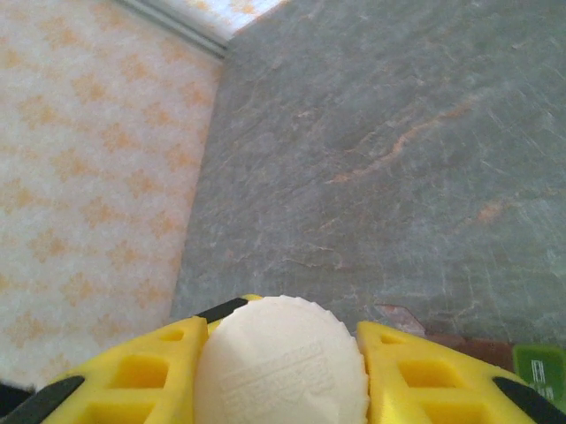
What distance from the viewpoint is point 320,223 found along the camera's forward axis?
414mm

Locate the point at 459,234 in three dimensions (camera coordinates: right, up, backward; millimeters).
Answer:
(145, -21, -289)

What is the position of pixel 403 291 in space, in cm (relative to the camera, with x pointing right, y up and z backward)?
(10.7, -7.6, -31.6)

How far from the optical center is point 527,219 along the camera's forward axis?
0.832ft

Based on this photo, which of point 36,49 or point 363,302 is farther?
point 36,49

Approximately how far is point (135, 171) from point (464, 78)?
58.5 centimetres

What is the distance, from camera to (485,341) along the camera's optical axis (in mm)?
239

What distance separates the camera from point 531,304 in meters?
0.241

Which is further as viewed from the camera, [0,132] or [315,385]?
[0,132]

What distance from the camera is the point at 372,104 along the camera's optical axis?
0.390 m

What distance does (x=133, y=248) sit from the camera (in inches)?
26.63

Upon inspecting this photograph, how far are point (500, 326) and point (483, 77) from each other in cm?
20.8

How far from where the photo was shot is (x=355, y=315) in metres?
0.350

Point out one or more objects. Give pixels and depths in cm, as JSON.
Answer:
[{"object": "containers", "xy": [538, 371], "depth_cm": 21.2}]

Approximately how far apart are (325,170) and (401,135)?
105 millimetres

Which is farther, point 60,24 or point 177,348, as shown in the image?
point 60,24

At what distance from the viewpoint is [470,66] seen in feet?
1.020

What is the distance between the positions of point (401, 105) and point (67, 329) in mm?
652
